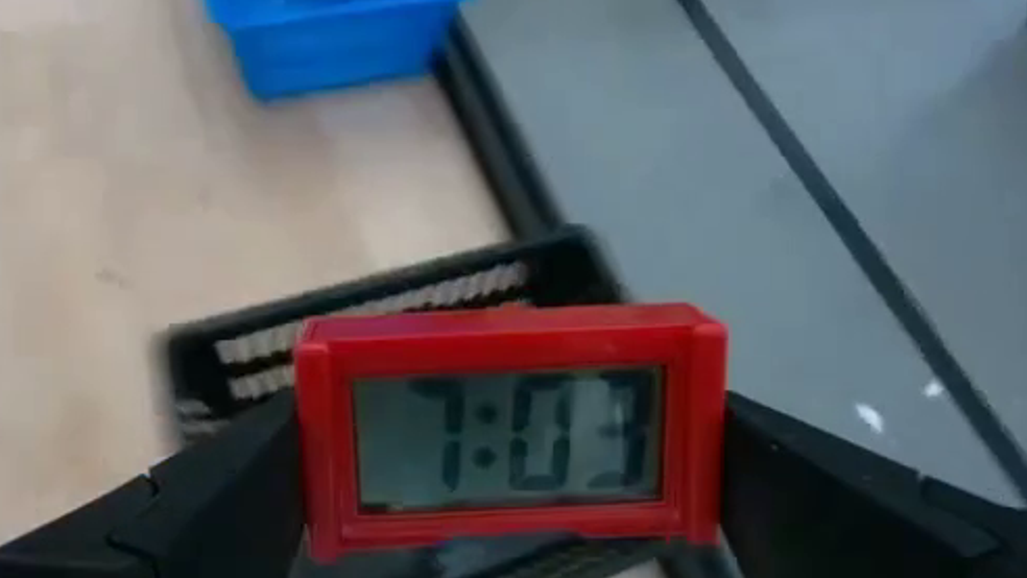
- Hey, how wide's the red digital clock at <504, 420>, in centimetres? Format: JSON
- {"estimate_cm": 3.1}
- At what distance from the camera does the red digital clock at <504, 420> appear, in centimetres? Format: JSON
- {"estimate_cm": 9.3}
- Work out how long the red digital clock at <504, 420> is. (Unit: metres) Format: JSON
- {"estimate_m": 0.057}
